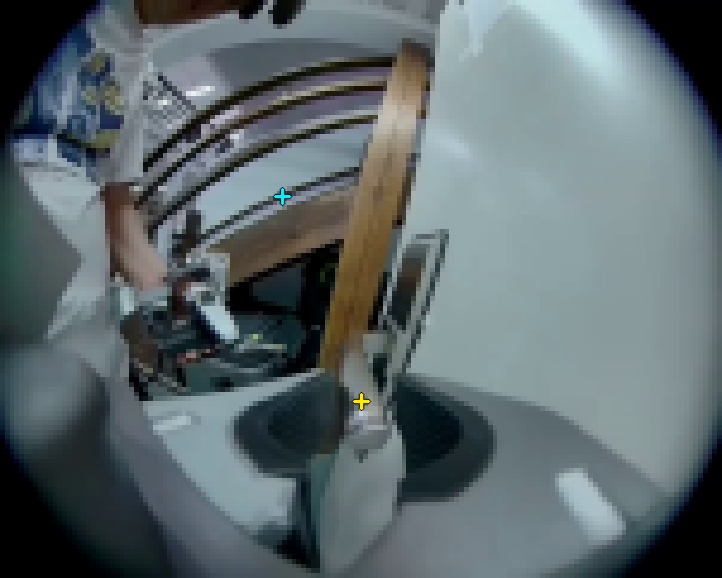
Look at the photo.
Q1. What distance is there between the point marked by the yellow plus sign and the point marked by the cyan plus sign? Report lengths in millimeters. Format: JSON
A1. {"value_mm": 2096}

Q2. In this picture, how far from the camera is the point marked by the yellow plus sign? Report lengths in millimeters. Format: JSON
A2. {"value_mm": 94}

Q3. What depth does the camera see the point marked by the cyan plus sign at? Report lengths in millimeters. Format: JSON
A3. {"value_mm": 1658}

